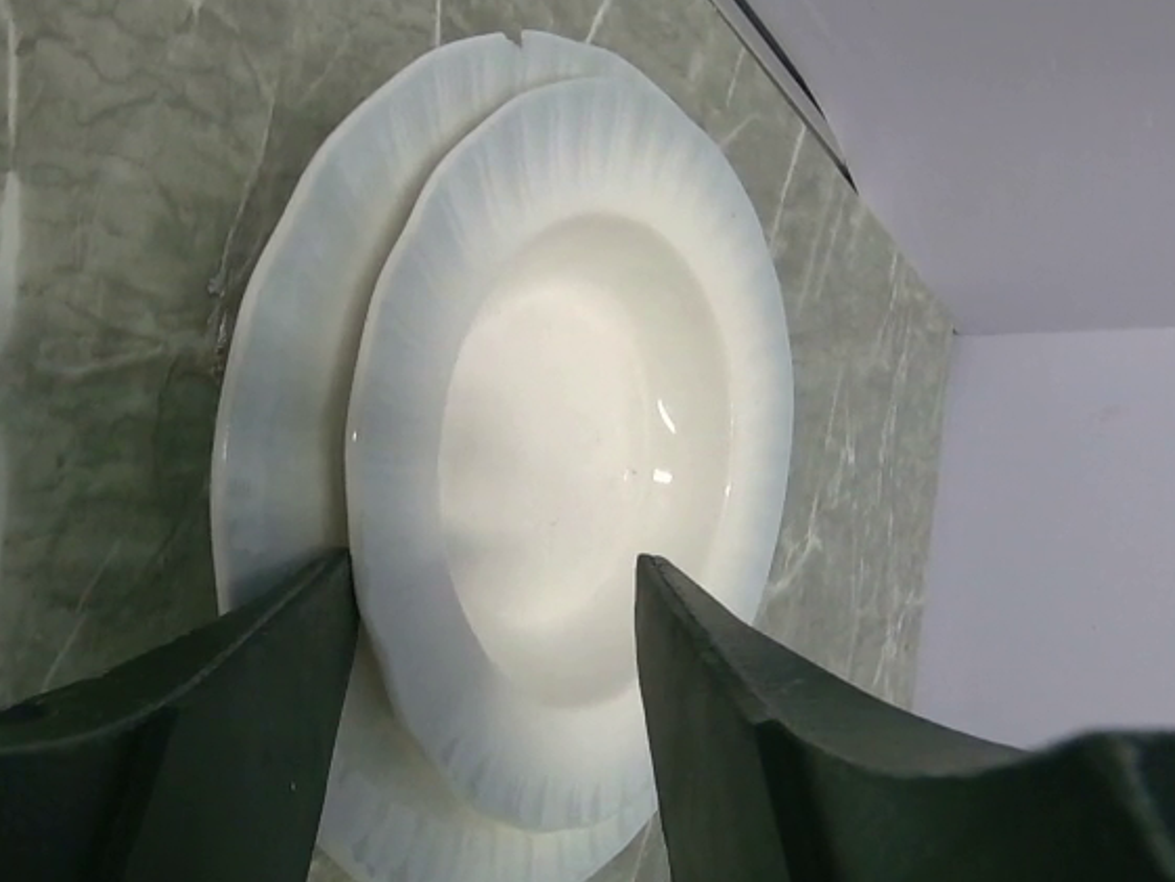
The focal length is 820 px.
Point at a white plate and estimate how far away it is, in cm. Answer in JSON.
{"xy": [572, 388], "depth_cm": 22.5}
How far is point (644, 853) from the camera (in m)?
0.319
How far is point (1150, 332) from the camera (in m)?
0.593
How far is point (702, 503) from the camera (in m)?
0.243
